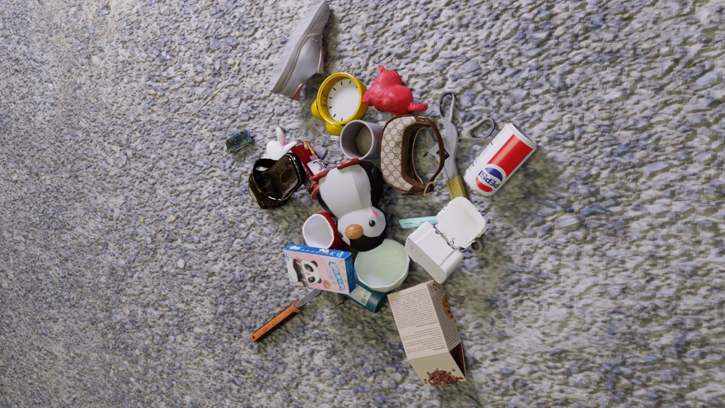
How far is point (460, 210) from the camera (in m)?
1.021
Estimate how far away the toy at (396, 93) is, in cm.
106.0
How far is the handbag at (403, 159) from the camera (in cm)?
105.1
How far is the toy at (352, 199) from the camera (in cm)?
109.1
